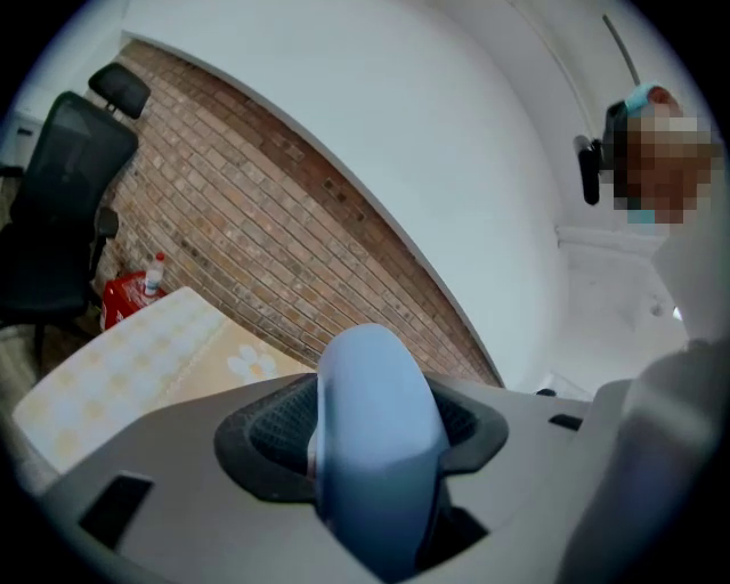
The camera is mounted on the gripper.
Not the pixel distance, the real one: how far is the spot at (428, 364) from the plate at (376, 439)? (Unit: m) Round it. About 1.29 m.
I'd like the distance from the camera to the plate at (376, 439). (Unit: m) Round it. About 0.07 m.
Depth check: which is nearer the camera, the spot at (428, 364) or the spot at (397, 269)? The spot at (397, 269).
What distance separates the spot at (427, 200) from the camera? (Unit: m) Round it. About 0.67 m.
Need depth of the spot at (220, 370) from the camera. (Unit: m) Round it. About 0.38 m.
Tell me: the spot at (264, 375) or the spot at (399, 219), which is nearer the camera? The spot at (264, 375).
What distance is the spot at (229, 258) from the camera at? (Unit: m) Round it. About 0.65 m.
How much distance lies between the spot at (229, 258) and the spot at (399, 219), point to point? (Unit: m) Round it. About 0.76 m.
